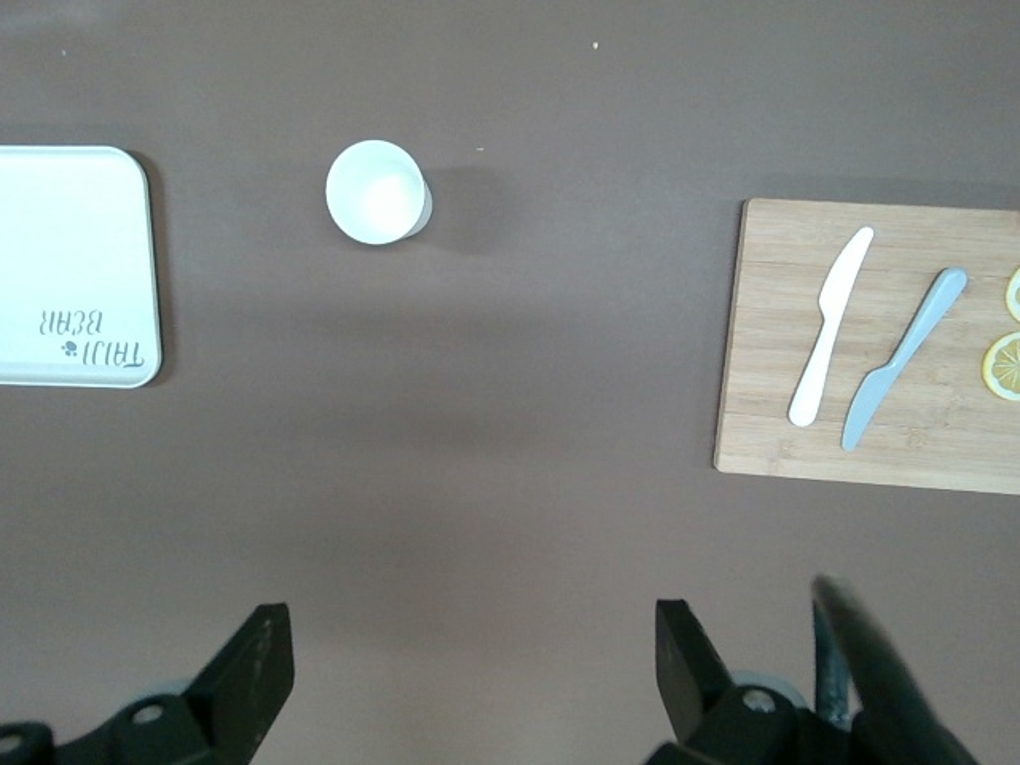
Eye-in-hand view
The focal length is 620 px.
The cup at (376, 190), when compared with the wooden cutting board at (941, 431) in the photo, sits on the left.
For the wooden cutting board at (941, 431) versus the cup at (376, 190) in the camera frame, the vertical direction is down.
